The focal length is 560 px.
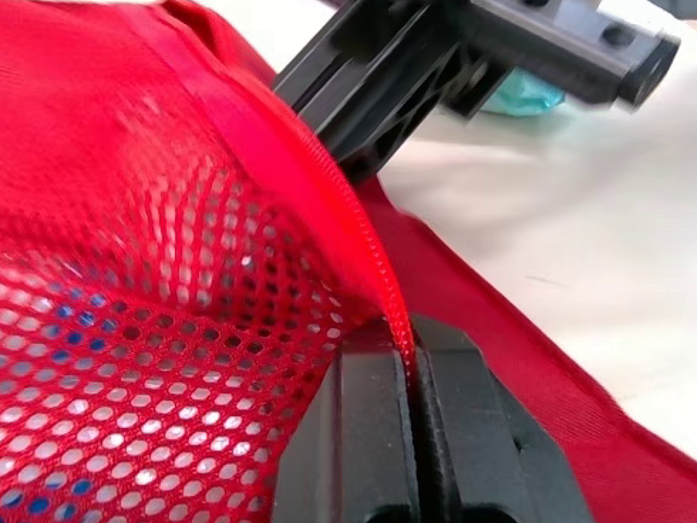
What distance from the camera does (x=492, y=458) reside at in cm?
5.9

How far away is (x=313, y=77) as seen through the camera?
0.132m

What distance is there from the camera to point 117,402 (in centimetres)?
9.5

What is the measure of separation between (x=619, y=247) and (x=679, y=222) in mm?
25

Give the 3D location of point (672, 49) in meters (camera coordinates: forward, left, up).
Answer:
(0.112, -0.065, 0.043)

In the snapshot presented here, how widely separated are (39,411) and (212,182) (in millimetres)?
57

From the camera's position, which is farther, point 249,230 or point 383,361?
point 249,230

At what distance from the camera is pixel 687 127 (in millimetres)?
209

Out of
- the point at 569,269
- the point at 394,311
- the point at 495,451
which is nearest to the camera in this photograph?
the point at 495,451

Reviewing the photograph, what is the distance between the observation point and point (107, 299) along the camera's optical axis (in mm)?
107

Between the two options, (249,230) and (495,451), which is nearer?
(495,451)

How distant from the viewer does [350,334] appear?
8.2cm

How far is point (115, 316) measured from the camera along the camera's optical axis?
105mm

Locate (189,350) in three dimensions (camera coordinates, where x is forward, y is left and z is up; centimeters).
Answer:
(10.2, 2.9, -1.7)

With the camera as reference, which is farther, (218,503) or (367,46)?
(367,46)

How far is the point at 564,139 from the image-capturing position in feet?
0.662

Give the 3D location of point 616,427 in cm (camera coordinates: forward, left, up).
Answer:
(11.6, -5.7, -3.5)

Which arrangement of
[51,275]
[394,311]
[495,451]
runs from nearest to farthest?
[495,451]
[394,311]
[51,275]

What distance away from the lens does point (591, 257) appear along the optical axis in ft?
0.515

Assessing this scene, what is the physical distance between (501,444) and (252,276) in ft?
0.209

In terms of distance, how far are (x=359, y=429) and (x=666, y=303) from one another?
0.115 meters
